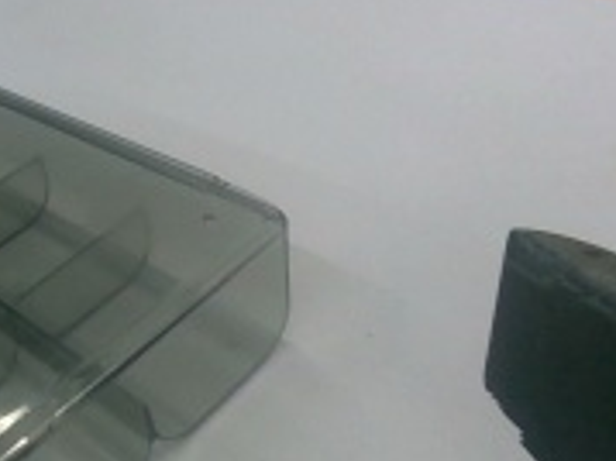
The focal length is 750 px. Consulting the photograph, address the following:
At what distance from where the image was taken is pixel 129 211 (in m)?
0.26

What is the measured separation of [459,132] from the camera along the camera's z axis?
1.062ft

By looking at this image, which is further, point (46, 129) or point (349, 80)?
point (349, 80)

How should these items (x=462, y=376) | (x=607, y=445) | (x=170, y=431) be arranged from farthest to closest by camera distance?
(x=462, y=376)
(x=170, y=431)
(x=607, y=445)

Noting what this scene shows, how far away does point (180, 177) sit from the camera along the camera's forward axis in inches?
9.11

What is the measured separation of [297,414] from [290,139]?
0.469 ft

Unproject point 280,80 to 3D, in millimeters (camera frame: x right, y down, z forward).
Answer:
(-15, -71, 364)

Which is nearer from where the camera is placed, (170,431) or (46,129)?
(170,431)

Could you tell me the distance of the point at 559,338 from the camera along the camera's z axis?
0.09 m

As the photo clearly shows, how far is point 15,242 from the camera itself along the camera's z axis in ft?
0.90

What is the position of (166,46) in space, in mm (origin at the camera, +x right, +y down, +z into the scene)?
(-76, -99, 401)

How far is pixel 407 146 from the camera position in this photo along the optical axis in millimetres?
317

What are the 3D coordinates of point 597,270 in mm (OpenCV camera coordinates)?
(31, 5, 88)

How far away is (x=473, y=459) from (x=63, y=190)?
17.3 cm

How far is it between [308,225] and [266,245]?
0.08m

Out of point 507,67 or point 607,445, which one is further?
point 507,67

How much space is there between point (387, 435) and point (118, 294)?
0.10m

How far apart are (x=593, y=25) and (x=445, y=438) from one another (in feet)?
0.82

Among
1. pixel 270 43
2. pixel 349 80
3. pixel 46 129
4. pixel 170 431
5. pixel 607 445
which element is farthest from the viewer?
pixel 270 43

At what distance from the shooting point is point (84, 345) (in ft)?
0.75

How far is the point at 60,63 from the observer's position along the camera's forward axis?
15.54 inches

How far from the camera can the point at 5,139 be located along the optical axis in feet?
0.95
